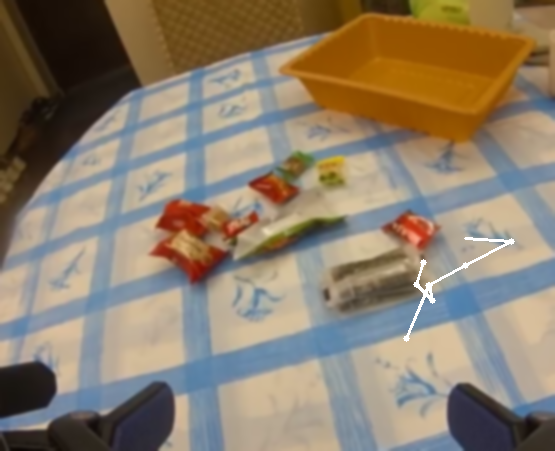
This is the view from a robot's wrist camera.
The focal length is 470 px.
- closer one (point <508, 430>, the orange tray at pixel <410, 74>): Point <508, 430>
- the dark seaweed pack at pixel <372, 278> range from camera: 371 mm
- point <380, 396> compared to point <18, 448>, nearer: Point <18, 448>
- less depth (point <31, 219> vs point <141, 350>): Point <141, 350>
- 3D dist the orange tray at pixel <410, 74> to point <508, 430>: 621 mm
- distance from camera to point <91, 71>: 3178 mm
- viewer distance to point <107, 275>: 495 mm
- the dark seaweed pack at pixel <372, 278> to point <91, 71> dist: 3371 mm
